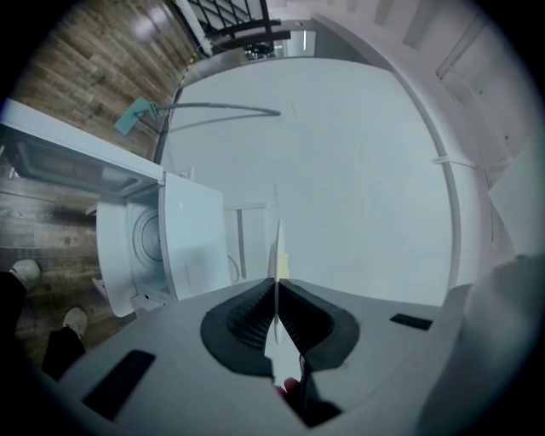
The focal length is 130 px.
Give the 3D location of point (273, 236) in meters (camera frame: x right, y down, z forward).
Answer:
(-0.005, 0.083, 0.553)

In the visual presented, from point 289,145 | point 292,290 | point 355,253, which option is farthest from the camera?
point 289,145

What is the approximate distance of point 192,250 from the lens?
0.996 feet

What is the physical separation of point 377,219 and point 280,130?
64.1 cm

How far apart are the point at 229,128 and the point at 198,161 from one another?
258 mm

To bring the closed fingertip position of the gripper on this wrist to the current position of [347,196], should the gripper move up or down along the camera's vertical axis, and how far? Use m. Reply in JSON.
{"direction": "up", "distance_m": 0.148}

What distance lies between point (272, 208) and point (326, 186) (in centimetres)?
25.7

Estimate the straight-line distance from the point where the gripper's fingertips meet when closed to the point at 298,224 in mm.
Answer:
446

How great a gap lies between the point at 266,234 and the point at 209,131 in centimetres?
70.2

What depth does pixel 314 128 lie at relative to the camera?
0.56m

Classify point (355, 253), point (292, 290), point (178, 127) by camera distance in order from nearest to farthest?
1. point (292, 290)
2. point (355, 253)
3. point (178, 127)

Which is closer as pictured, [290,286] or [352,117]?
[290,286]

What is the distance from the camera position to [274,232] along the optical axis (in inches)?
21.82

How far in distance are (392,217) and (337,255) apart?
1.098 ft

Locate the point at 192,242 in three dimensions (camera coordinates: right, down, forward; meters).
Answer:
(-0.220, 0.066, 0.304)

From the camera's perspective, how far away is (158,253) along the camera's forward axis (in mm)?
357

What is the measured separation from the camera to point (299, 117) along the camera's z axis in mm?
579

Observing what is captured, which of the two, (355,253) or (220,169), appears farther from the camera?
(220,169)

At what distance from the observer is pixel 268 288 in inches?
3.62

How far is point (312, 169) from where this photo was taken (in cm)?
55.4

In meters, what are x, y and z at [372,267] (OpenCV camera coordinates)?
(0.451, 0.234, 0.489)

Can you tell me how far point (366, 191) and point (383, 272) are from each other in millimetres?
401

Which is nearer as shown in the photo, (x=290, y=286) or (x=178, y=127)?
(x=290, y=286)

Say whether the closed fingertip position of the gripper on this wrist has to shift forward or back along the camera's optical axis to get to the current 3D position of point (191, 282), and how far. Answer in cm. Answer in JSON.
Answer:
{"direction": "forward", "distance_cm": 16.6}

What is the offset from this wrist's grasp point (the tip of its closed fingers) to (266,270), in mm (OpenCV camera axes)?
(-44, 167, 399)

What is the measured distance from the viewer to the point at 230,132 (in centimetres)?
62.2

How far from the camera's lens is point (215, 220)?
0.43m
